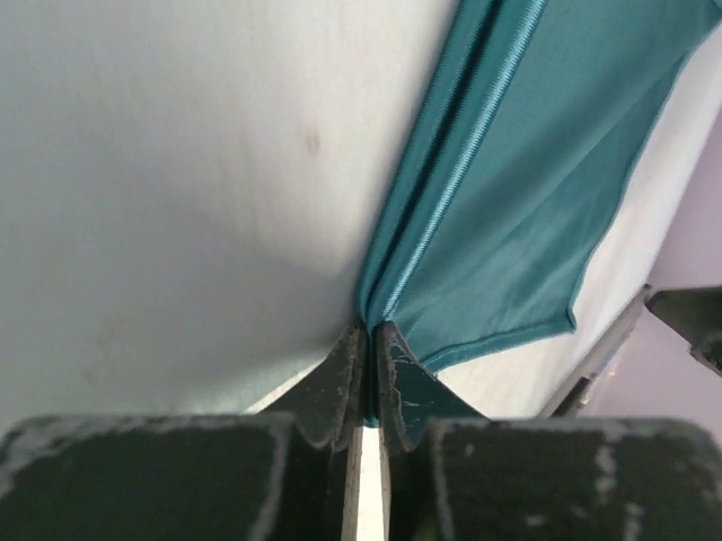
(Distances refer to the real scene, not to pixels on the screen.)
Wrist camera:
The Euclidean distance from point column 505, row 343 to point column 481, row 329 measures 3.6 centimetres.
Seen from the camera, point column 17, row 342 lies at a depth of 7.8 centimetres.
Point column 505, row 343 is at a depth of 26.0 centimetres.
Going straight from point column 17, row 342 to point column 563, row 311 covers 31.0 centimetres.
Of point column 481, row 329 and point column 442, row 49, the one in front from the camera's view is point column 442, row 49.
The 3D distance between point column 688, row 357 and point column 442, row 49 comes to 72.7 centimetres.
